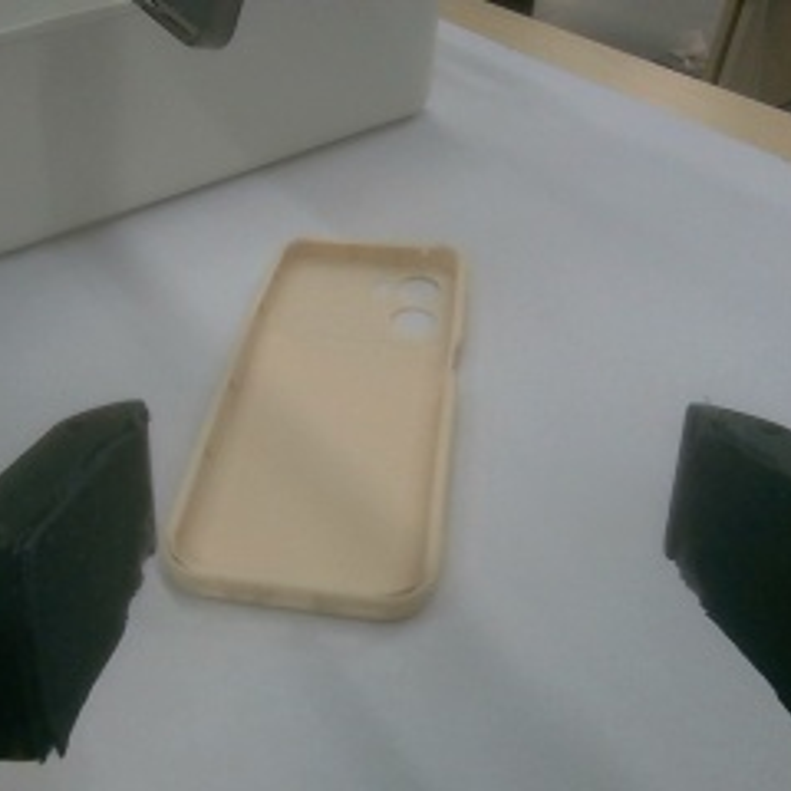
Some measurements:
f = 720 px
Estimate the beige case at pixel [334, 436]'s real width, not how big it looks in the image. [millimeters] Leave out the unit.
84
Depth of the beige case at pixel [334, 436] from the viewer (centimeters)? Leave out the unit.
24.6
